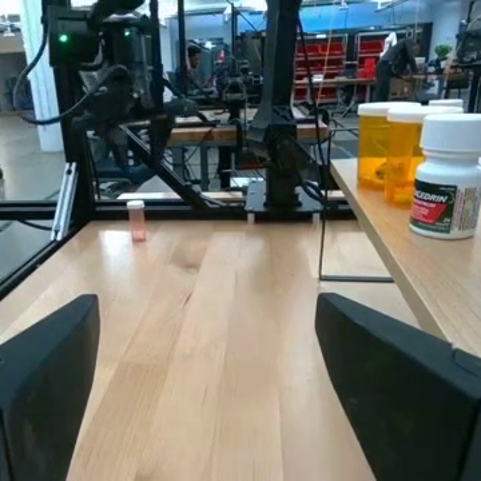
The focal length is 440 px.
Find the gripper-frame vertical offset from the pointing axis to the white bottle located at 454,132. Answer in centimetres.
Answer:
2.9 up
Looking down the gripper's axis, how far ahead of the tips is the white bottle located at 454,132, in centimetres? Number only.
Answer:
13.9
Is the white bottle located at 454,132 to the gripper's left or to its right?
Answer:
right
